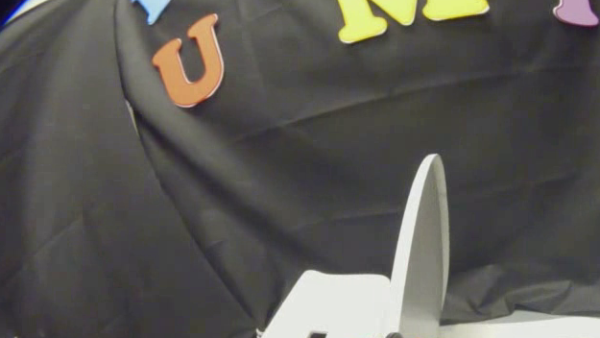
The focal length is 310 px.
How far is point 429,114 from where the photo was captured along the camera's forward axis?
0.643m

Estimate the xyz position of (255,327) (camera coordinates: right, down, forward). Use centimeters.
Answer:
(-24.9, 78.1, 121.2)

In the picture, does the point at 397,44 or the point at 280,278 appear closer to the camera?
the point at 397,44

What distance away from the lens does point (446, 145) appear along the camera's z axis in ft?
2.127

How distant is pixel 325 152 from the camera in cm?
81.1

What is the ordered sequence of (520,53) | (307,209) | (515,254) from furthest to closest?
(307,209) > (515,254) > (520,53)

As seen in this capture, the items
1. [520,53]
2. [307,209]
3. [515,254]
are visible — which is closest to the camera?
[520,53]

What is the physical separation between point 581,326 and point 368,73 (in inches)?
29.51

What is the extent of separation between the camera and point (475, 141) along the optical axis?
0.613 m

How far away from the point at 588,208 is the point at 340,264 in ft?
2.510

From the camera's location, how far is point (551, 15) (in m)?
0.410

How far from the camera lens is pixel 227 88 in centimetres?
89.0

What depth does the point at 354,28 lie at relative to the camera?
64.1 centimetres

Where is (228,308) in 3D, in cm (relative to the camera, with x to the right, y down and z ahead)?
(-34.2, 63.1, 115.2)

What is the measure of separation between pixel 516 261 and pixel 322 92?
2.423ft

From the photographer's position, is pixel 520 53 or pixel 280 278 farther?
pixel 280 278

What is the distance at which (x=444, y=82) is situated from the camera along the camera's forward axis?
599 mm

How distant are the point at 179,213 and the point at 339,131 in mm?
742

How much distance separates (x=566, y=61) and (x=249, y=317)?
58.94 inches

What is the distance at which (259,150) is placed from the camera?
0.914 metres

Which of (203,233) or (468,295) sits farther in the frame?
(203,233)

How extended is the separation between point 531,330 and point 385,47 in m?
0.746

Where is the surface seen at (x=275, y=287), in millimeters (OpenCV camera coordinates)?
(-126, 543, 1192)
